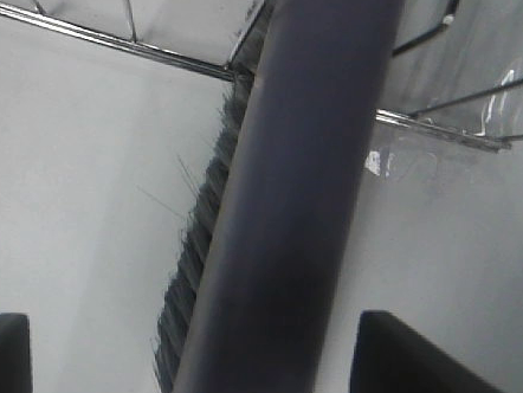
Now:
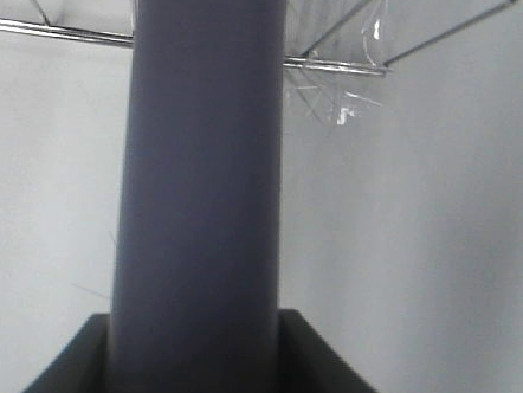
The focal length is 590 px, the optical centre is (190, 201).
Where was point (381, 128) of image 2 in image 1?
[484, 209]
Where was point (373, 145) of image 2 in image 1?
[472, 226]
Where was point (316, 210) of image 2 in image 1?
[394, 288]
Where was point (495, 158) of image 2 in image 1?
out of view
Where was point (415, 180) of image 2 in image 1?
[513, 274]
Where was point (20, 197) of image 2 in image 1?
[71, 221]
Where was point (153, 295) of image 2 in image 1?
moved
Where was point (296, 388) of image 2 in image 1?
on the gripper
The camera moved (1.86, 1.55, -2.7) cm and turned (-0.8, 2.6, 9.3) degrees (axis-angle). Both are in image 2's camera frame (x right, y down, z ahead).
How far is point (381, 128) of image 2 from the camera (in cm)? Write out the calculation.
Same point in image 1: (484, 209)
Lens distortion: small
With the camera's turn undone = (484, 209) rotated by (0.8, -2.6, -9.3) degrees = (448, 156)
Disparity in x = 448 - 381 = 67 px
Pixels from centre = 448 - 190 = 258 px
Depth = (focal length * move right - pixels from centre * move ahead) / disparity = (590 * 1.86 - 258 * (-2.7)) / 67 = (1097.4 - (-696.6)) / 67 = 1794 / 67 = 26.8 cm
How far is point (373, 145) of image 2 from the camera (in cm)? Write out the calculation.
Same point in image 1: (472, 226)
Lens distortion: small
With the camera's turn undone = (472, 226) rotated by (0.8, -2.6, -9.3) degrees = (440, 175)
Disparity in x = 440 - 373 = 67 px
Pixels from centre = 440 - 190 = 250 px
Depth = (focal length * move right - pixels from centre * move ahead) / disparity = (590 * 1.86 - 250 * (-2.7)) / 67 = (1097.4 - (-675)) / 67 = 1772.4 / 67 = 26.5 cm
